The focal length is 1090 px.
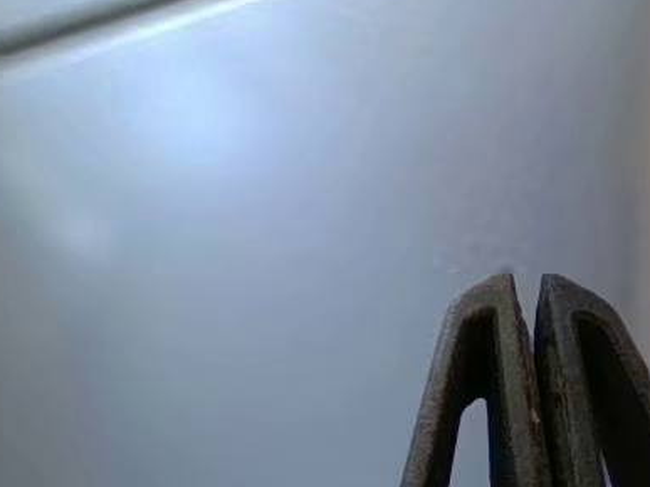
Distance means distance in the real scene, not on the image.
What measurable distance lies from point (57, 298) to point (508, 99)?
1.090 ft

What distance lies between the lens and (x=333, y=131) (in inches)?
28.92

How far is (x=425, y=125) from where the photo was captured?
2.485 feet

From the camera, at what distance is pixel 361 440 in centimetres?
94.2

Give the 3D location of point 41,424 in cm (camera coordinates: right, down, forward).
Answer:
(-20.3, 13.1, 81.6)

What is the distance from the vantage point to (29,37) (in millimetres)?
646

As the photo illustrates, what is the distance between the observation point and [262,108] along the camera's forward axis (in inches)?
27.89

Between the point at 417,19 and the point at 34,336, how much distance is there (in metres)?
0.332

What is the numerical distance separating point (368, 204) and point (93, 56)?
221mm

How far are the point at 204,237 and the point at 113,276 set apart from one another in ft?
0.214

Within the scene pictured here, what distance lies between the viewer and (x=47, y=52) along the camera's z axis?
2.125 feet

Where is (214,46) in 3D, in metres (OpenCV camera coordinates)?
(-0.062, -0.116, 0.673)

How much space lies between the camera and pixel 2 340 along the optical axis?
76.1cm

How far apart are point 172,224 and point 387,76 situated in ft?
0.561

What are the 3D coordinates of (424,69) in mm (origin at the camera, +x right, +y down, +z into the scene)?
(67, -113, 728)

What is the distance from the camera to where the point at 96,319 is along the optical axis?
774mm

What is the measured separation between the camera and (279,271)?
0.795 meters
